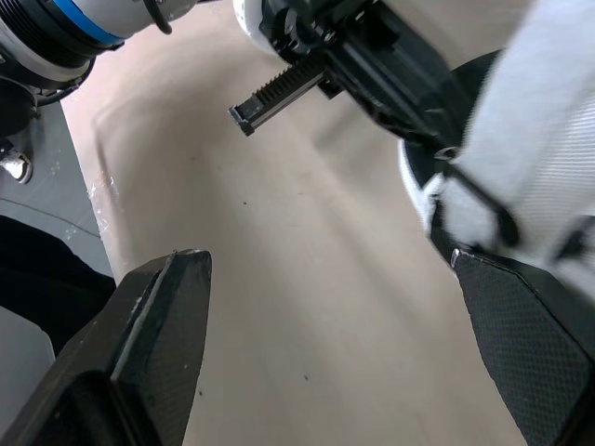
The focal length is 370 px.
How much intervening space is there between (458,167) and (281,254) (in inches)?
4.05

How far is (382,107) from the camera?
5.10 inches

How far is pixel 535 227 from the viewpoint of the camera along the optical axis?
81 mm

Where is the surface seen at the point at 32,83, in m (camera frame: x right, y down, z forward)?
(-0.152, -0.082, 0.206)

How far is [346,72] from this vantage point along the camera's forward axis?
0.14m

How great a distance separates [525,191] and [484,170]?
0.036ft

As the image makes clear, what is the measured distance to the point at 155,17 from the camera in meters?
0.18

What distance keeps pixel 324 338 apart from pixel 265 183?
0.302 ft

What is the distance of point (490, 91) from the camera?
8.6 cm

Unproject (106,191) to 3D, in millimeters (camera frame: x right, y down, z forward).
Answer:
(-138, -24, 261)

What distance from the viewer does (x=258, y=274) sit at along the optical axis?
0.18 m

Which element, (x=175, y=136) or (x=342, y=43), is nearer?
(x=342, y=43)

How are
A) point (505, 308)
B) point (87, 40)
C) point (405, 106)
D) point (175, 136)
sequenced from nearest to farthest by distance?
point (505, 308) → point (405, 106) → point (87, 40) → point (175, 136)

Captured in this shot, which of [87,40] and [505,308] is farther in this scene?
[87,40]

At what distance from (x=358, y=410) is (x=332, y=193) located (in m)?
0.10

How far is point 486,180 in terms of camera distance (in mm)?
91

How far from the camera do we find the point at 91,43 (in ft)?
0.63

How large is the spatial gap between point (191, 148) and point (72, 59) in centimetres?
8.1

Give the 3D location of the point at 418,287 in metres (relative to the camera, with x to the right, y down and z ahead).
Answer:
(0.049, 0.025, 0.147)

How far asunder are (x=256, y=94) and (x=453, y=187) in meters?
0.10

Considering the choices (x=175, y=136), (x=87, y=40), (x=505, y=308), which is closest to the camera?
(x=505, y=308)

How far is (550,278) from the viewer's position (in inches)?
2.79

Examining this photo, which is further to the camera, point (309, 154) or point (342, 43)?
point (309, 154)
